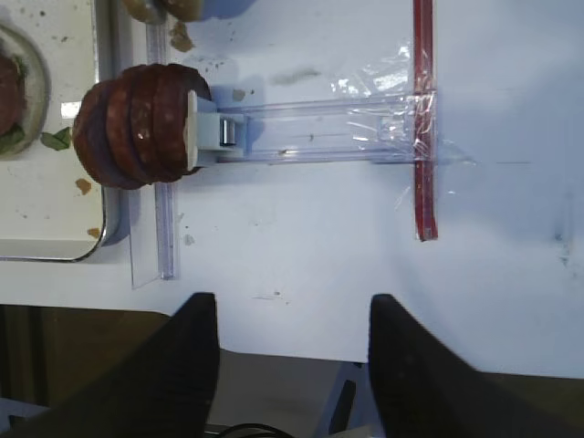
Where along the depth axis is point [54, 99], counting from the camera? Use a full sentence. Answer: Seen from the camera, point [54, 99] lies at a depth of 0.308 m.
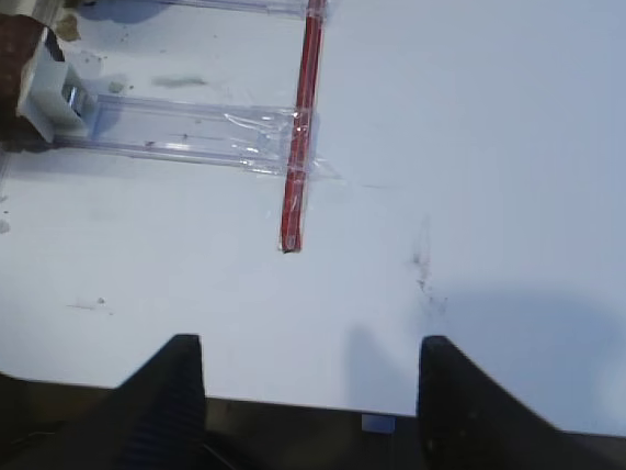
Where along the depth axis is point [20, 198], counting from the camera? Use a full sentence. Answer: Seen from the camera, point [20, 198] lies at a depth of 0.289 m.
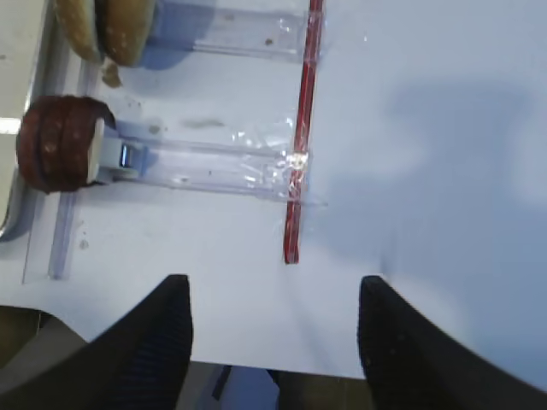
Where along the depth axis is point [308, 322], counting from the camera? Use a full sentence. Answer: Seen from the camera, point [308, 322] lies at a depth of 0.298 m.
